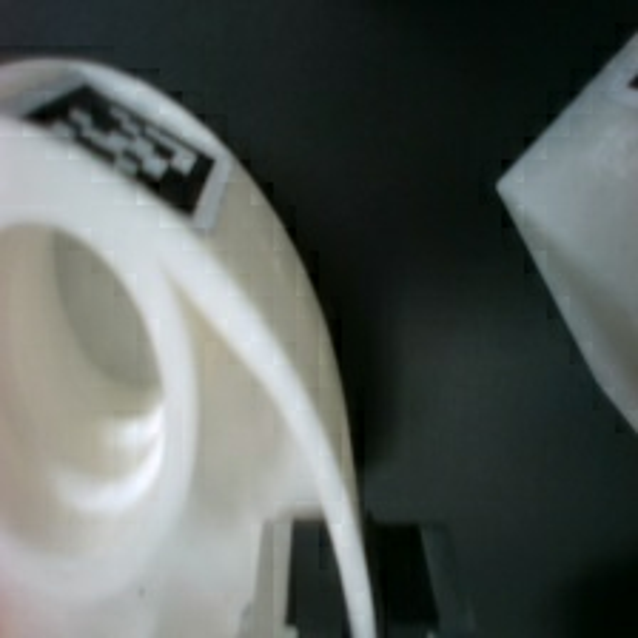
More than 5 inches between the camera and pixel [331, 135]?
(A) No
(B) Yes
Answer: A
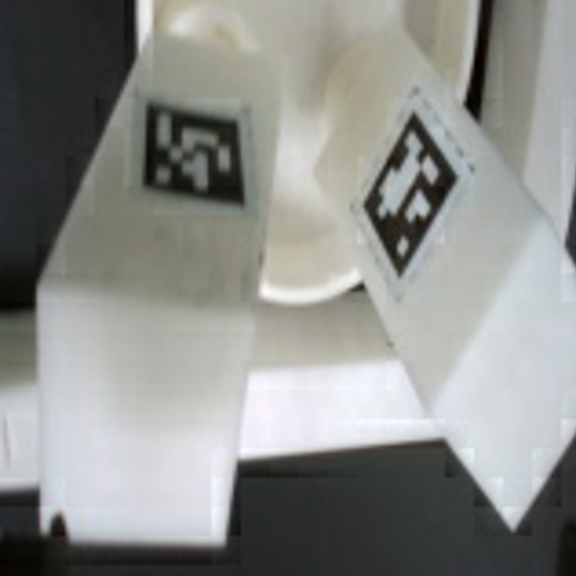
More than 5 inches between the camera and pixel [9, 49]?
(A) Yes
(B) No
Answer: A
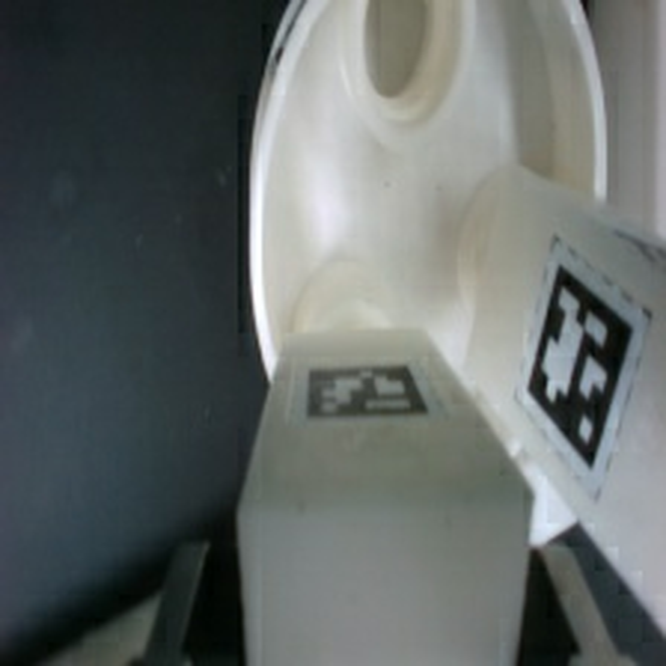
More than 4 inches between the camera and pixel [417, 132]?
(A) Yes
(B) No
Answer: A
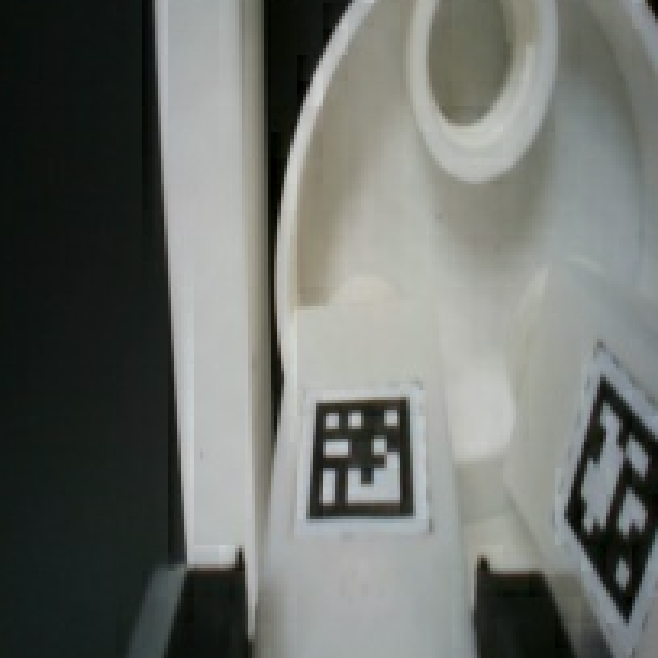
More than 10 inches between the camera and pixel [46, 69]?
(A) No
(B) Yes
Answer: A
